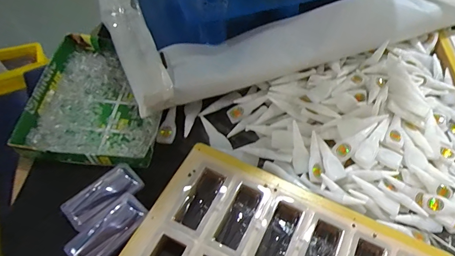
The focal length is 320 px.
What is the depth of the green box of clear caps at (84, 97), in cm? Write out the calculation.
Edges: (20, 116), (161, 115)
Physical span ≈ 25.4 cm
Span in the image = sqrt((161 - 20)^2 + (116 - 115)^2) = 141 px
Distance from the camera = focal length * physical span / span in the image = 320 * 25.4 / 141 = 57.6 cm
